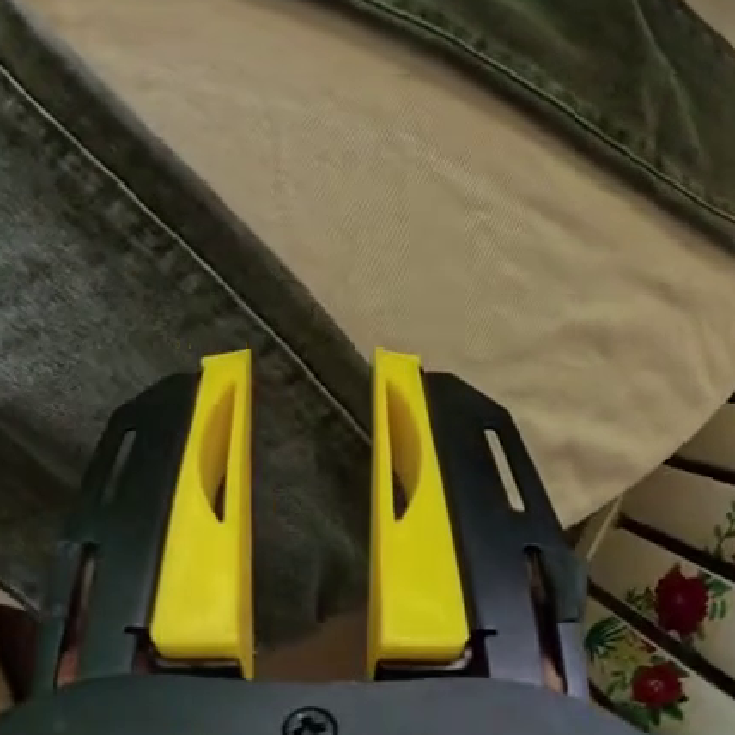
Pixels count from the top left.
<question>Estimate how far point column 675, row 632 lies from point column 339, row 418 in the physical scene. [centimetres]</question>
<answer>69.1 cm</answer>
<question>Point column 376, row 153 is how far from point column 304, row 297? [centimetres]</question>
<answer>7.8 cm</answer>
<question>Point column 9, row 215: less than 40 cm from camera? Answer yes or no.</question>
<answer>yes</answer>
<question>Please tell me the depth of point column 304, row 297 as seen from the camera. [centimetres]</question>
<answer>19.6 cm</answer>
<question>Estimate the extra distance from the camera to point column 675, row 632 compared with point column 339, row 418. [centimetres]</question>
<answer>36.3 cm</answer>
